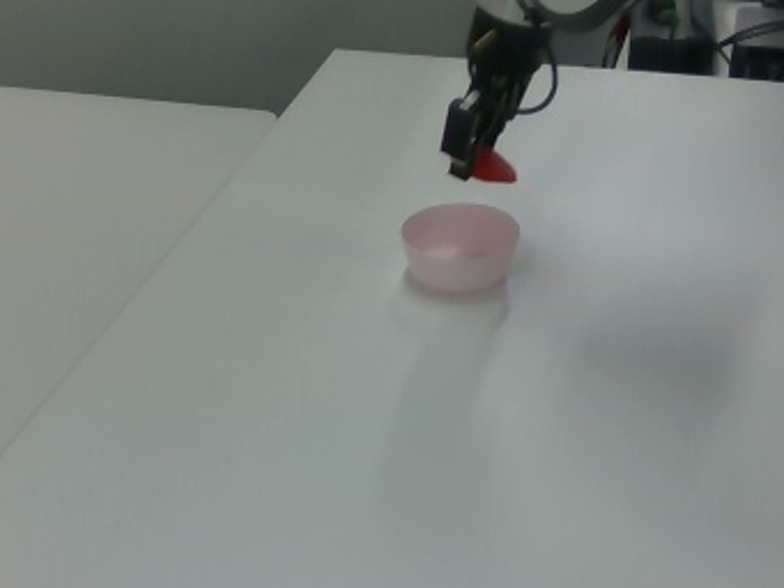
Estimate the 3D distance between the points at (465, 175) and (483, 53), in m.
0.13
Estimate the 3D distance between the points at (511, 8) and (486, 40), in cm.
4.5
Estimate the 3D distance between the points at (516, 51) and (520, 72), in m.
0.02
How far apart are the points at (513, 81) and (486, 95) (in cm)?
5.0
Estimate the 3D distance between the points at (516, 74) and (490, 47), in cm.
3.6
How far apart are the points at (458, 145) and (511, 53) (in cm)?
10.2
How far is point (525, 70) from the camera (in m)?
1.30
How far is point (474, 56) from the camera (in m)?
1.30
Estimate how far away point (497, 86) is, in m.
1.32
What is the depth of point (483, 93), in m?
1.31
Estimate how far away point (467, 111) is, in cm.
130.3
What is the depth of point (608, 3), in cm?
110.4
